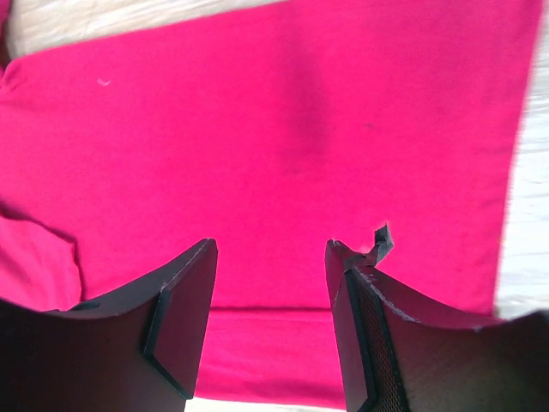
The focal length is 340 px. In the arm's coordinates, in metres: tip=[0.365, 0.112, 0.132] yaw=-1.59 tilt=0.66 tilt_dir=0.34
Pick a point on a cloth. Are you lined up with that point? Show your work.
Cloth: at (273, 130)
Spot straight below the gripper: (311, 192)
Gap right in the image ≈ -0.031 m
Gap up in the image ≈ 0.045 m
Image right, in the arm's axes = (cos(yaw), sin(yaw)) = (cos(-1.59), sin(-1.59)) = (-0.019, -1.000)
Image up, in the arm's axes = (-sin(yaw), cos(yaw)) = (1.000, -0.019)
Move = gap right × image right + gap up × image up = -0.031 × (-0.019, -1.000) + 0.045 × (1.000, -0.019) = (0.046, 0.030) m
New position = tip + move = (0.365, 0.112) + (0.046, 0.030) = (0.411, 0.142) m
Distance to move = √(0.046² + 0.030²) = 0.055 m
Lined up (within 0.02 m)? 0.055 ≥ 0.02, so no
